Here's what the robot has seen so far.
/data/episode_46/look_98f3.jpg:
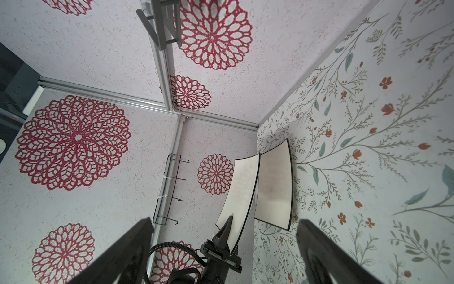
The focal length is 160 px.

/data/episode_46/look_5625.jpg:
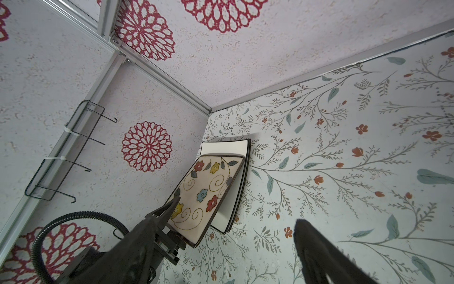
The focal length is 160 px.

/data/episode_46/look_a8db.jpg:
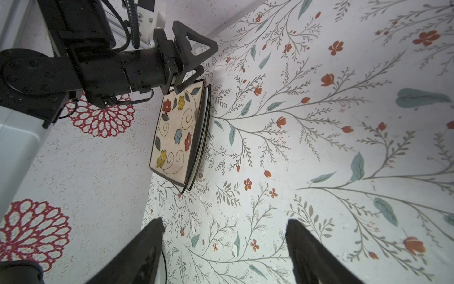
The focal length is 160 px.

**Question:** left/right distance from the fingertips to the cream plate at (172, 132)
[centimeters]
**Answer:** 13 cm to the left

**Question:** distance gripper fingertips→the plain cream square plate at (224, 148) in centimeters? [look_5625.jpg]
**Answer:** ~37 cm

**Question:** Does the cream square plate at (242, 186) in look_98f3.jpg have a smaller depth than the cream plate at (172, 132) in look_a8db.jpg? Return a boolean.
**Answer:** False

